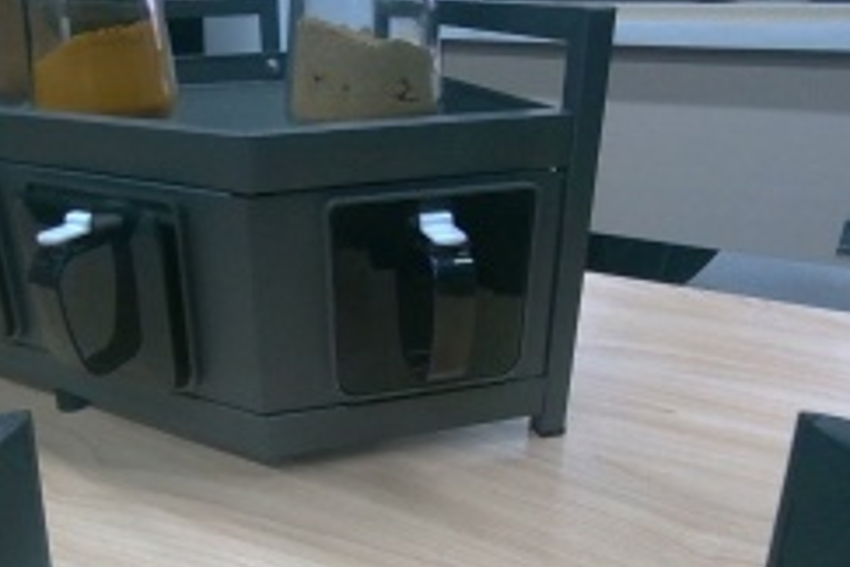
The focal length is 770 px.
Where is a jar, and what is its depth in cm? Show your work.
Position in the image: (362, 22)
Edge pixels: (292, 43), (435, 43)
Size in the image = 435 - 292 = 143 px
Physical size ≈ 6.8 cm
Distance from the camera = focal length * physical size / size in the image = 770 * 6.8 / 143 = 36.6 cm
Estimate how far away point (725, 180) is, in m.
1.555
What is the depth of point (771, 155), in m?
1.492
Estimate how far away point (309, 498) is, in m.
0.355
